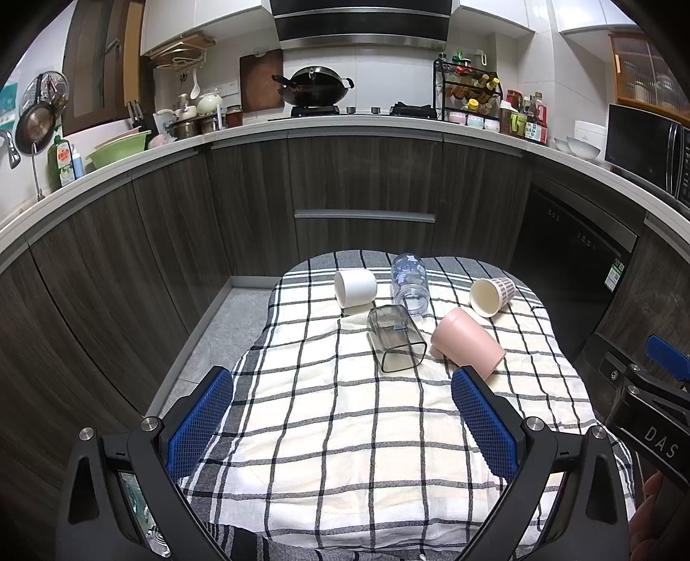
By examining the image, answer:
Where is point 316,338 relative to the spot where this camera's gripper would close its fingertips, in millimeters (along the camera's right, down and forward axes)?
(-42, 41, 301)

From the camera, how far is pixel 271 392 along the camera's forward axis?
0.348 m

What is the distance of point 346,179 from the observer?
0.981 metres

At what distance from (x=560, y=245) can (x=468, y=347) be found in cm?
71.2

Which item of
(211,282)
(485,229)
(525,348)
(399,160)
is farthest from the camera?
(211,282)

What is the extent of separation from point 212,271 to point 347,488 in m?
1.134

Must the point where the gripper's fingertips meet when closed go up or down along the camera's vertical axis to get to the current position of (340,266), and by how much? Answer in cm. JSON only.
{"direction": "up", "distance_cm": 9.6}

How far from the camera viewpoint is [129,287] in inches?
24.39

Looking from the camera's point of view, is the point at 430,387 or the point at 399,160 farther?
the point at 399,160

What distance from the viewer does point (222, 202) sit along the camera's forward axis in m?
1.073

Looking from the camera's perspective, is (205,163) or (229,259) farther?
(229,259)

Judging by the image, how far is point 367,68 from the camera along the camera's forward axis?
1087mm

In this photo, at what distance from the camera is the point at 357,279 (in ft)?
1.525

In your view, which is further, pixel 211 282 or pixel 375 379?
pixel 211 282

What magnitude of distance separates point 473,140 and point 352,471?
1.088 meters

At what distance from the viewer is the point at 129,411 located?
1.874 feet

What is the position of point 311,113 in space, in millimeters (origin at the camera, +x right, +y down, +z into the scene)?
(-140, -808, 997)

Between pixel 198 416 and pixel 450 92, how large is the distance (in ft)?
5.288

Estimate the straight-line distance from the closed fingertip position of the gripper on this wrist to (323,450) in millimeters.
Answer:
216

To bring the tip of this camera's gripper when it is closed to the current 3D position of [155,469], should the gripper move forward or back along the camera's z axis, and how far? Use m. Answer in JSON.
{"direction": "back", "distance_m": 0.086}

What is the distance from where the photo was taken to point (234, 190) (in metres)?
1.040

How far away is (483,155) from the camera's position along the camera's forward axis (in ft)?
2.750

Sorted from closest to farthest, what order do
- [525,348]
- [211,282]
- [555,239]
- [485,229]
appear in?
[525,348] → [555,239] → [485,229] → [211,282]

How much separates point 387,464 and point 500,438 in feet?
0.829

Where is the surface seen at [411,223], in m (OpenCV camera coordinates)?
(0.291, -0.288, 1.062)

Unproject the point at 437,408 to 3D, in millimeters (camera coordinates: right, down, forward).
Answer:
(131, 158, 320)

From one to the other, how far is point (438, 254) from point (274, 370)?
3.176 feet
